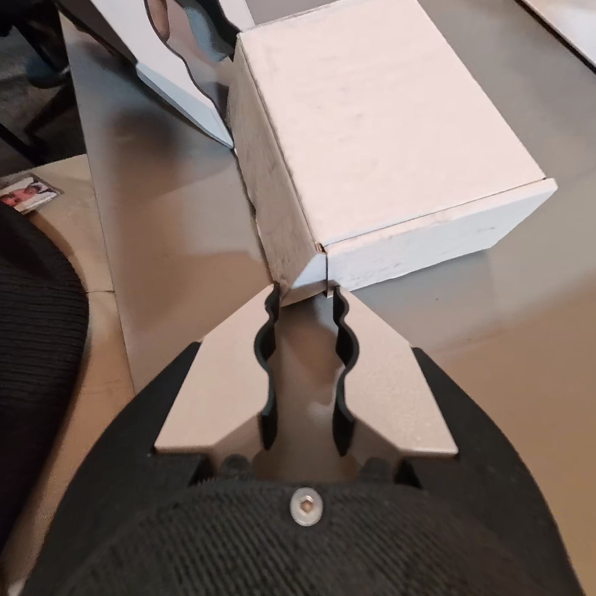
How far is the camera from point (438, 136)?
0.13 metres

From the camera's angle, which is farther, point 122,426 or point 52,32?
point 52,32

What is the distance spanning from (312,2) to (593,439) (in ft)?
1.27

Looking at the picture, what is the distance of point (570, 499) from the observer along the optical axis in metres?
0.12

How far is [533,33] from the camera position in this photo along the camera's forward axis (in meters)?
0.23

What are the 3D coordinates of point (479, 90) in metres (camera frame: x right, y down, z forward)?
(0.090, -0.102, 0.141)

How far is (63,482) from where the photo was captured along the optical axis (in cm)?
21.0

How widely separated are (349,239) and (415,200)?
35 millimetres

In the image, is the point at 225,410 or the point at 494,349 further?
the point at 494,349

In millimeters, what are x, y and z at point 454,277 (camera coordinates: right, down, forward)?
(94, -12, 165)

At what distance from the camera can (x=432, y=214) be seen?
0.392 feet

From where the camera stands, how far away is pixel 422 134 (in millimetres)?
134

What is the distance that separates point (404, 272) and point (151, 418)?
0.14m

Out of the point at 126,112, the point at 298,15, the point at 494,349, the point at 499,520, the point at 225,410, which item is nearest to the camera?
the point at 499,520

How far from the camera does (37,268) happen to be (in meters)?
0.24

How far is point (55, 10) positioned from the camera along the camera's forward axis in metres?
1.15

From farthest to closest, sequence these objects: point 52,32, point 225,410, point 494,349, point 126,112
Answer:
1. point 52,32
2. point 126,112
3. point 494,349
4. point 225,410

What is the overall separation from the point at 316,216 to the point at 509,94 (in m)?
0.21

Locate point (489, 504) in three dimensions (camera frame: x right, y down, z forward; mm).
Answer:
(37, 40, 50)

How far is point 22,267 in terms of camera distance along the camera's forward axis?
0.760 feet

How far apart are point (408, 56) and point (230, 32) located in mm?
114

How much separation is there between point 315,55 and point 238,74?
0.161 ft

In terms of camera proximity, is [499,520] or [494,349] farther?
[494,349]
